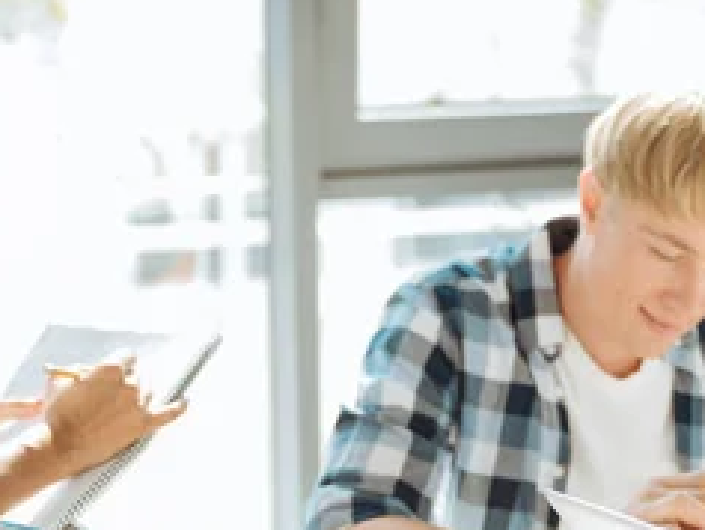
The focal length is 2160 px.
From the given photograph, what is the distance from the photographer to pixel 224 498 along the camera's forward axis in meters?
3.44

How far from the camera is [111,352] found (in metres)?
1.97

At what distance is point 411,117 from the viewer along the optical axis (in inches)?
127

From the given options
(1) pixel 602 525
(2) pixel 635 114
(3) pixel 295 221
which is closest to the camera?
(1) pixel 602 525

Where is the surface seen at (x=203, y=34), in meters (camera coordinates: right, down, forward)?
(-0.22, -0.34, 3.20)

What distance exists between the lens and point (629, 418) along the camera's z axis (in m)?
2.29

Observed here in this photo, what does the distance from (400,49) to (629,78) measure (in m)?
0.39

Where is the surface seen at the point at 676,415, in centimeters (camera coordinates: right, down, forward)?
(35, 16, 231)

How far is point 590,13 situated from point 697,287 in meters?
1.22

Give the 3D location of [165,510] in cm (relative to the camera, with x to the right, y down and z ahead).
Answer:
(-30, 39, 346)

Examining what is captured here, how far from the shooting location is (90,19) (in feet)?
10.4

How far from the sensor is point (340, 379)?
11.5 feet

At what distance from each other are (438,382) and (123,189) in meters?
1.17

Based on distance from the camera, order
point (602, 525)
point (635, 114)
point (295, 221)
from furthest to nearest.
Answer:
point (295, 221)
point (635, 114)
point (602, 525)

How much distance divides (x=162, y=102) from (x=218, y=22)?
0.15 meters

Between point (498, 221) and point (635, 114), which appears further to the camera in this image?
point (498, 221)

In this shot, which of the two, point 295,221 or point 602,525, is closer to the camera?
point 602,525

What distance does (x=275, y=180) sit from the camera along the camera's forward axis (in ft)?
10.3

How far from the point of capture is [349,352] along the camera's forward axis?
11.5 feet

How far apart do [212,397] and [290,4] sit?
0.69 metres

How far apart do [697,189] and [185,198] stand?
130 cm

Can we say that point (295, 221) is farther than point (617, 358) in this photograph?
Yes

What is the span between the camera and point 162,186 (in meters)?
3.27
